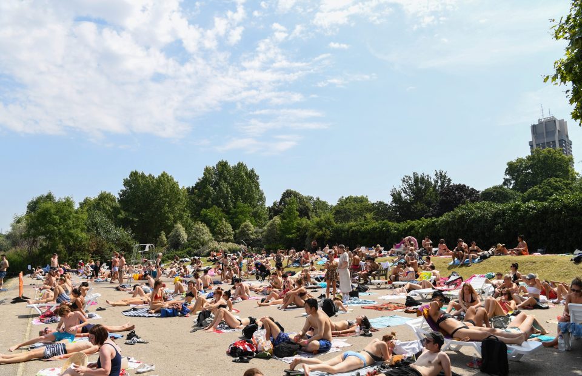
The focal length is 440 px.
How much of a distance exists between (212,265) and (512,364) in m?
29.7

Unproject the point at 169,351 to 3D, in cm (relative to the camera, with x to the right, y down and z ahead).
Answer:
(-222, 299, 812)

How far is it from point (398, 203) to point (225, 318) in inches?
1710

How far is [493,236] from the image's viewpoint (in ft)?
80.9

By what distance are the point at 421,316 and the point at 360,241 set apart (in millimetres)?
28621

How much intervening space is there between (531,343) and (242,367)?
4.29m

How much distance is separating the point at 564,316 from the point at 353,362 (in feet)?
13.1

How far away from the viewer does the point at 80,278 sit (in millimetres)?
30500

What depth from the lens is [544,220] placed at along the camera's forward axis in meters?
22.1

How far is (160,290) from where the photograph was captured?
13273 mm

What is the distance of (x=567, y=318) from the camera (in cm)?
743

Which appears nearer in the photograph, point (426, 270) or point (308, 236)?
point (426, 270)

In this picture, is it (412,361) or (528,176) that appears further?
(528,176)

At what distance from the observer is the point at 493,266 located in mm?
17875

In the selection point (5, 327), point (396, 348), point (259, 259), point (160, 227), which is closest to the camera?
point (396, 348)

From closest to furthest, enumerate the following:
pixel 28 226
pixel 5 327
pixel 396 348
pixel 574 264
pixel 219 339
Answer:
pixel 396 348, pixel 219 339, pixel 5 327, pixel 574 264, pixel 28 226

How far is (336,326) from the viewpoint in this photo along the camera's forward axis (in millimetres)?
8641

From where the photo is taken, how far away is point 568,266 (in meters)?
15.2

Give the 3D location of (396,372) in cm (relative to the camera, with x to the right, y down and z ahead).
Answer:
(129, 225, 540)

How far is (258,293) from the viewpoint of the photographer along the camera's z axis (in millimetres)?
17766

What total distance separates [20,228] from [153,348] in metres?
62.4

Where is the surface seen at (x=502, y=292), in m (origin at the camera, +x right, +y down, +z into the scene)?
(5.13, 2.52, 10.74)

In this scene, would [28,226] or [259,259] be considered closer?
[259,259]
